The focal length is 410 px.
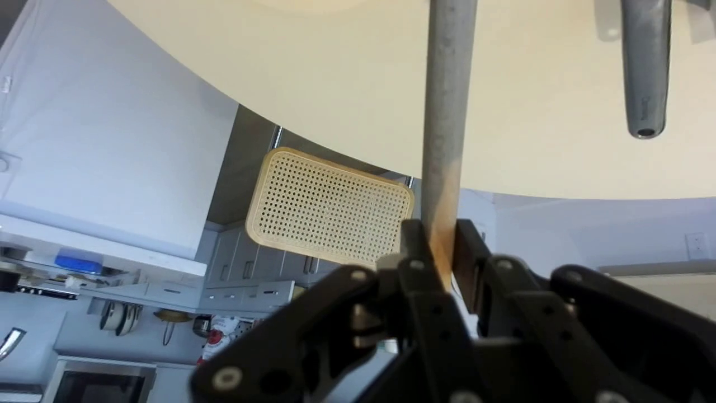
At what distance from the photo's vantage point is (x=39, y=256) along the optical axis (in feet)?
4.929

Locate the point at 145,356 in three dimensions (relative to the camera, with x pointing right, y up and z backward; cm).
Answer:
(-202.9, -144.7, -385.6)

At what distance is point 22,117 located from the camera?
1.040 meters

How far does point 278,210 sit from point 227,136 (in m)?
0.487

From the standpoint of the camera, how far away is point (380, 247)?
116.2 centimetres

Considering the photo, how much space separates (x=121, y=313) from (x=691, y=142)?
427.4cm

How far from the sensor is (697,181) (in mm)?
633

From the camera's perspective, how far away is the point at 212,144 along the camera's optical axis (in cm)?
136.9

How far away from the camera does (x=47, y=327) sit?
11.311ft

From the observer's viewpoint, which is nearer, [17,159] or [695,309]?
[17,159]

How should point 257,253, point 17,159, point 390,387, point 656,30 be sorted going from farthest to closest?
point 257,253 > point 17,159 > point 656,30 > point 390,387

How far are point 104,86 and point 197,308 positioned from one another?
3126mm

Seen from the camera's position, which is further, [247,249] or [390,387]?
[247,249]

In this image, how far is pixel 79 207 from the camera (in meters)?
1.087

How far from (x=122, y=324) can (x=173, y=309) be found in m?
0.437

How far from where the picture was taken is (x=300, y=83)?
0.544m

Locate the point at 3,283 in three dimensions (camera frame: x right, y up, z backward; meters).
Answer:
(-1.801, -0.409, -2.069)

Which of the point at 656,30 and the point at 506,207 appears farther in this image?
the point at 506,207

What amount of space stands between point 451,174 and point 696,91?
47.0 cm

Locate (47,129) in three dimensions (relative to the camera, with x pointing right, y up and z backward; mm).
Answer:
(-818, 190, -1072)

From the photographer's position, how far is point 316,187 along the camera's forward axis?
1.129m

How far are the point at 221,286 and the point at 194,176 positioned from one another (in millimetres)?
2523

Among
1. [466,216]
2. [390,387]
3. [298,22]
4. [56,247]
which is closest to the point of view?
[390,387]
